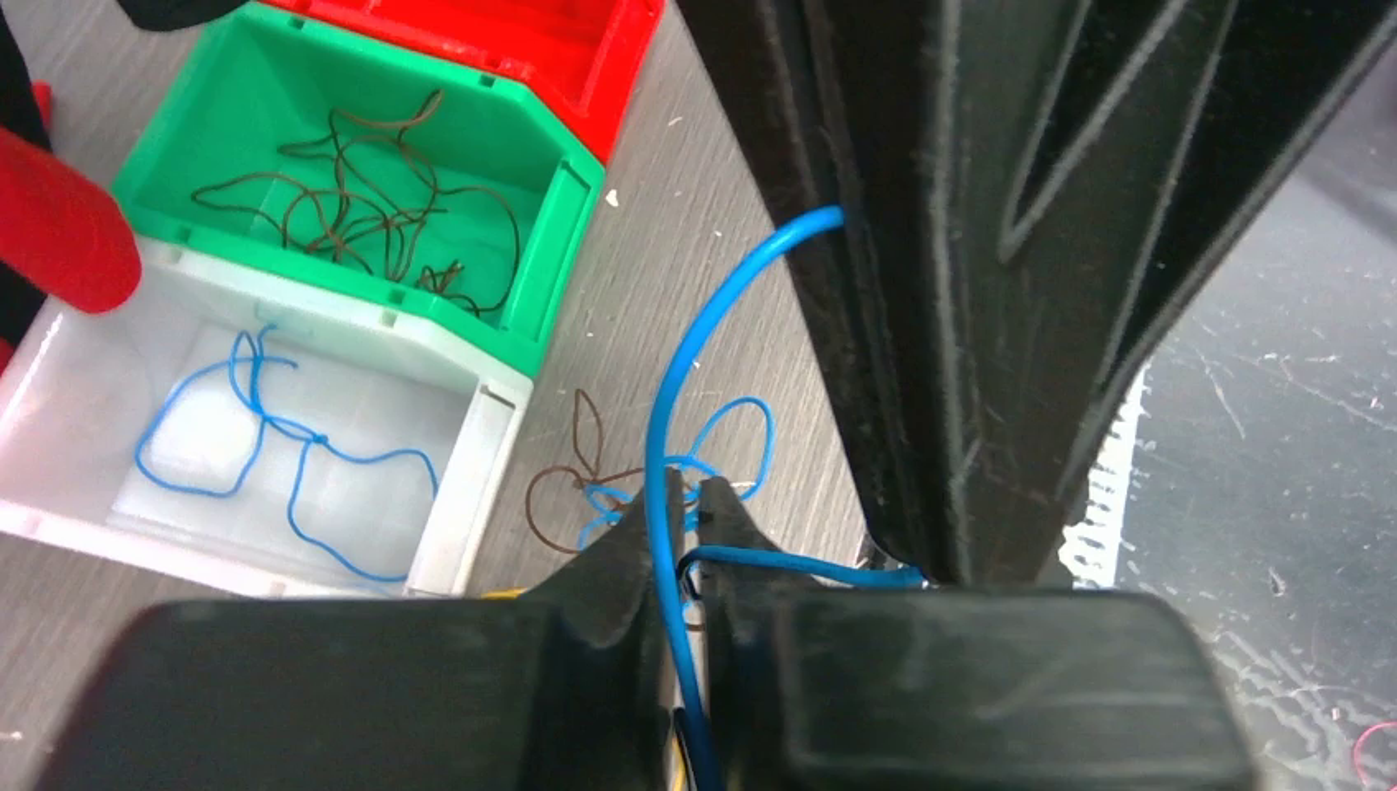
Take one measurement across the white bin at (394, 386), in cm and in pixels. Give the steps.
True size: about 12.0 cm
Edges: (206, 583), (295, 283)
Size in the image = sqrt((295 - 206)^2 + (583 - 283)^2) = 313 px
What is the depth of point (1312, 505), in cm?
41.2
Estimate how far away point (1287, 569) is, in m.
0.399
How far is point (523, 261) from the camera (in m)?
0.342
